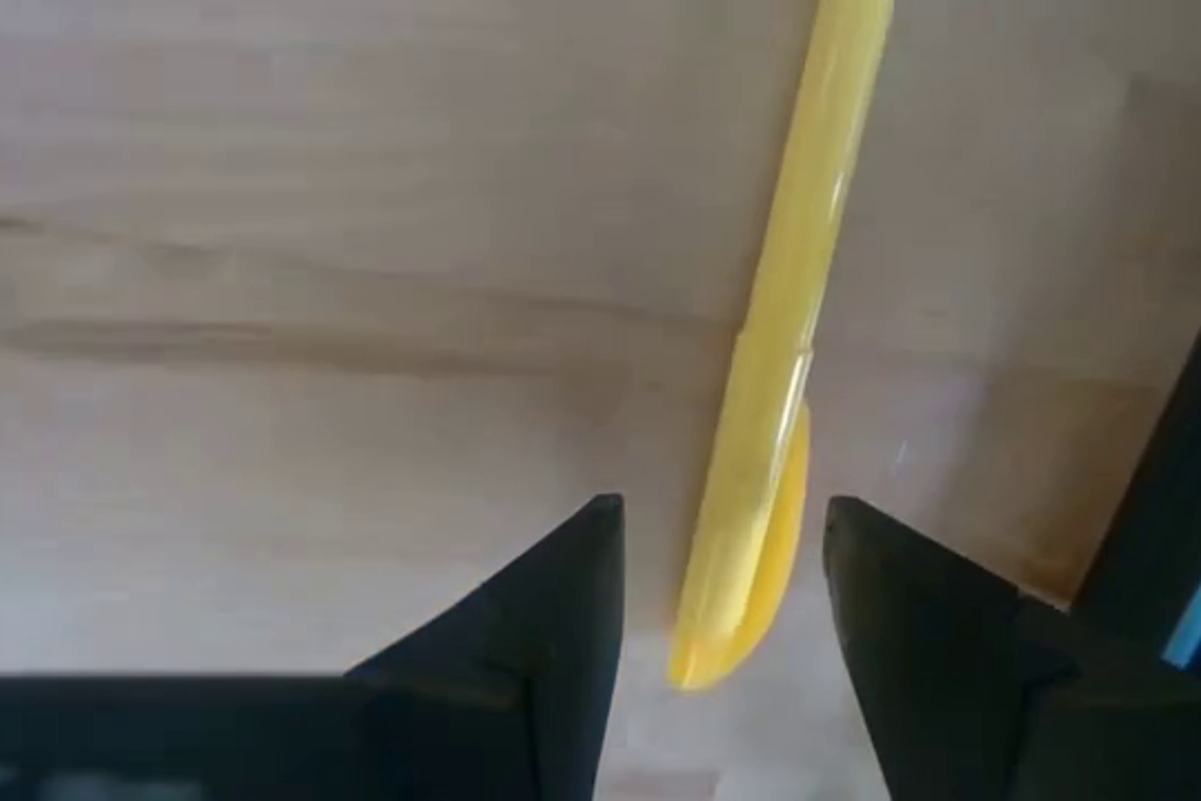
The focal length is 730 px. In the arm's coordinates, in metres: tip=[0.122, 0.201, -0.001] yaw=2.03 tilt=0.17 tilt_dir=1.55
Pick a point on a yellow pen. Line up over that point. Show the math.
Yellow pen: at (775, 381)
Going straight down, the gripper lands at: (714, 478)
Gap right in the picture ≈ 0.010 m
Gap up in the picture ≈ 0.017 m
Picture right, in the arm's axes = (cos(yaw), sin(yaw)) = (cos(2.03), sin(2.03)) = (-0.443, 0.896)
Picture up, in the arm's axes = (-sin(yaw), cos(yaw)) = (-0.896, -0.443)
Move = gap right × picture right + gap up × picture up = 0.010 × (-0.443, 0.896) + 0.017 × (-0.896, -0.443) = (-0.020, 0.001) m
New position = tip + move = (0.122, 0.201) + (-0.020, 0.001) = (0.102, 0.202) m
Distance to move = √((-0.020)² + 0.001²) = 0.02002 m
Lined up already (within 0.02 m)? 0.02002 ≥ 0.02, so no
